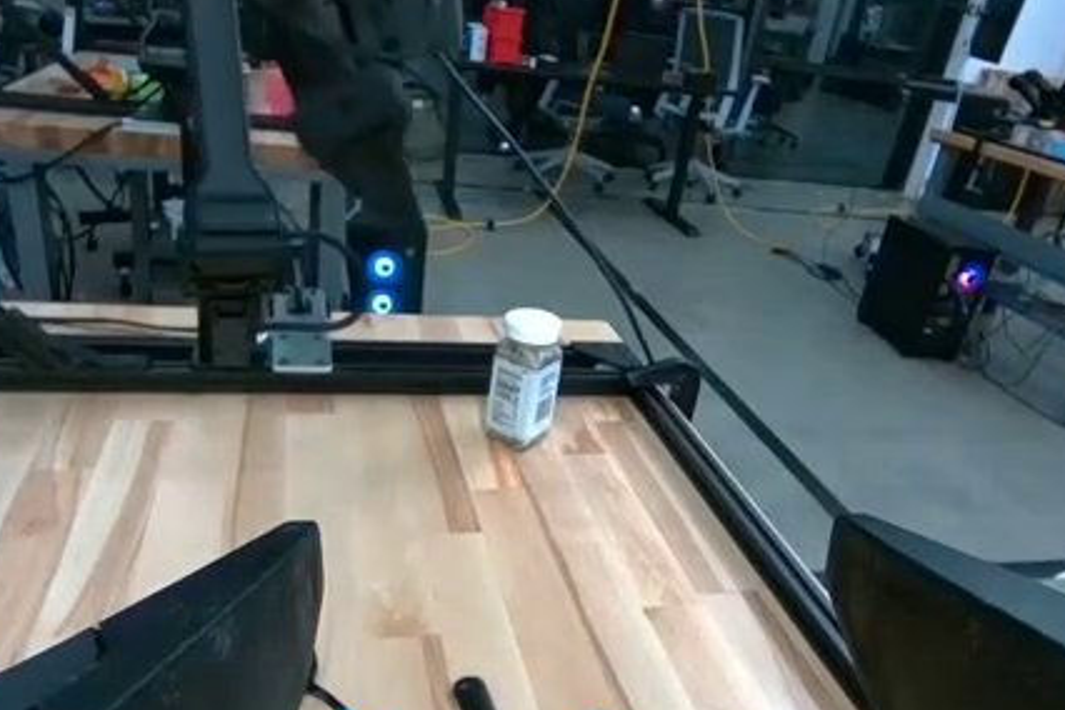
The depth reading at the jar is 64.0 cm.
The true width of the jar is 5.6 cm.
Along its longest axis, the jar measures 11.0 cm.
